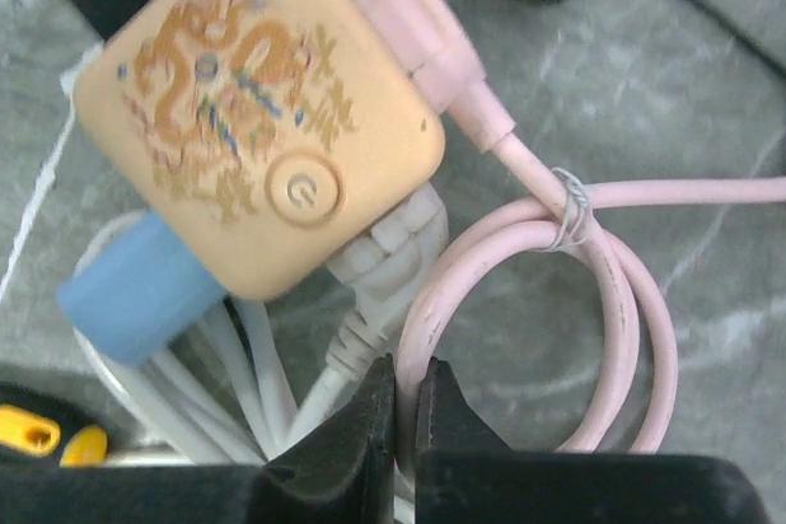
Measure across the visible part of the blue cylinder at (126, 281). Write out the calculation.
Real size ≈ 2.7 cm
Opposite edges: (101, 251), (173, 336)
Size in pixels = sqrt((173 - 101)^2 + (336 - 251)^2) = 111 px
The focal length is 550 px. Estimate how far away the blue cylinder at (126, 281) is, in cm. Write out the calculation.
Distance = focal length * real size / size in pixels = 550 * 2.7 / 111 = 13.4 cm
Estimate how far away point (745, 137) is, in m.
0.177
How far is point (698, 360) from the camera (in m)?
0.180
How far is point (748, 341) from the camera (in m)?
0.179
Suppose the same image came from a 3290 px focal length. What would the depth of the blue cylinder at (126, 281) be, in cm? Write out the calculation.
Distance = focal length * real size / size in pixels = 3290 * 2.7 / 111 = 80.0 cm
